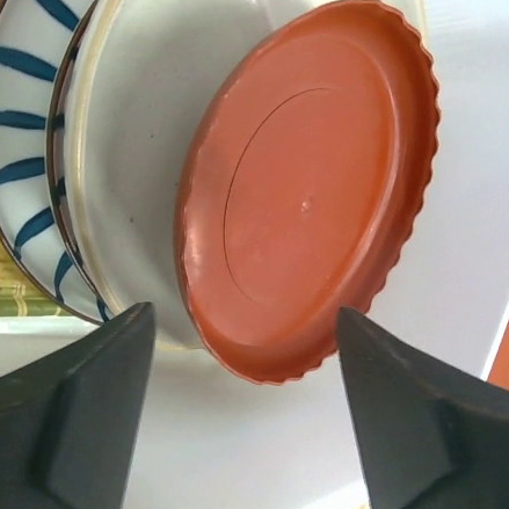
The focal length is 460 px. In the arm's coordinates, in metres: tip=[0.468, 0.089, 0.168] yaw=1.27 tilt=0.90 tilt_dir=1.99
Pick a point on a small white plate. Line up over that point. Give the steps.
Small white plate: at (37, 13)
Where the gripper would land: (144, 268)
Offset right in the image ≈ -0.022 m
Offset up in the image ≈ 0.097 m
Image right, in the arm's axes = (cos(yaw), sin(yaw)) = (cos(1.27), sin(1.27)) = (0.296, 0.955)
Image up, in the arm's axes = (-sin(yaw), cos(yaw)) = (-0.955, 0.296)
Move = offset right × image right + offset up × image up = -0.022 × (0.296, 0.955) + 0.097 × (-0.955, 0.296) = (-0.099, 0.008) m
New position = tip + move = (0.468, 0.089) + (-0.099, 0.008) = (0.369, 0.097) m
Distance to move = √((-0.099)² + 0.008²) = 0.099 m
Already lined up (within 0.02 m)? 0.099 ≥ 0.02, so no
